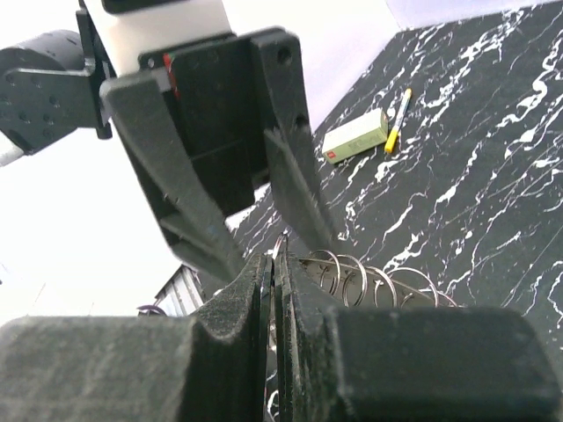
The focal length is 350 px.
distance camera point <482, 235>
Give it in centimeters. 36.8
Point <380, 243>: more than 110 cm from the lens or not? no
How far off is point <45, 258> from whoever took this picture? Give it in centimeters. 64.6
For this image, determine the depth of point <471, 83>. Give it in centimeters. 51.7
